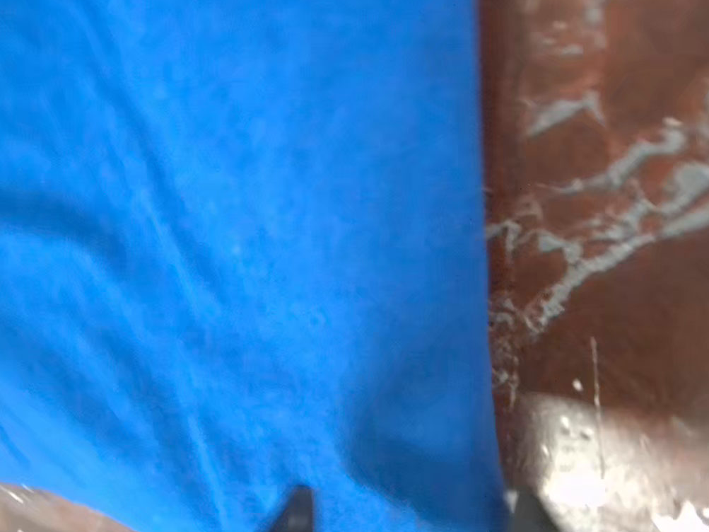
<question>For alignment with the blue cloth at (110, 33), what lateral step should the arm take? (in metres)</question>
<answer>Should be 0.069 m left.</answer>
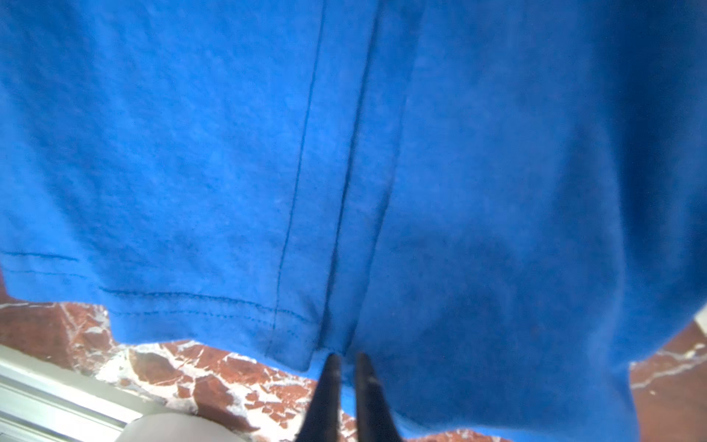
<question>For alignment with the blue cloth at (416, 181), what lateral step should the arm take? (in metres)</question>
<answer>Should be 0.023 m right.</answer>
